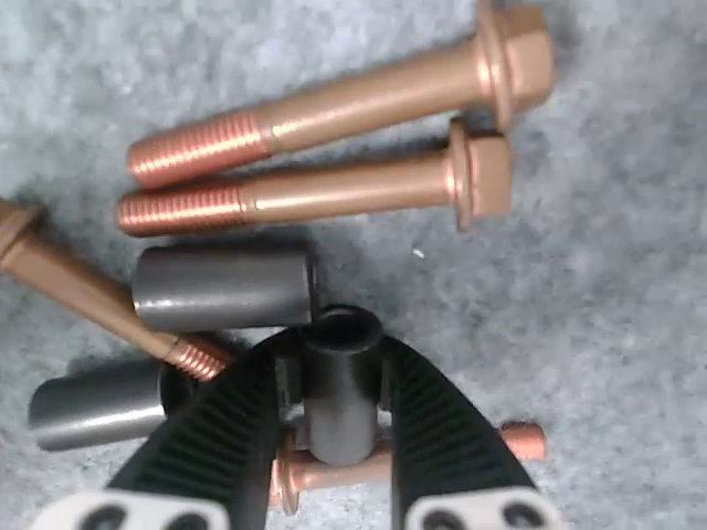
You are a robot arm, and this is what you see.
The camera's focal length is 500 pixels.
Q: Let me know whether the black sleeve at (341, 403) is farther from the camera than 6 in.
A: no
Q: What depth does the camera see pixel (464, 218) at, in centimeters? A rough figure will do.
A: 9 cm
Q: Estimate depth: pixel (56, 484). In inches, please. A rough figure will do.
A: 6 in
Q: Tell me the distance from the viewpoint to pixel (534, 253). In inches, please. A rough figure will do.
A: 4 in
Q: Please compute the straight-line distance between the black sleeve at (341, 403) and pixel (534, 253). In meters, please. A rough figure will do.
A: 0.05 m
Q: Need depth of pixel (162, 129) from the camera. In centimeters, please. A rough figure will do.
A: 10 cm
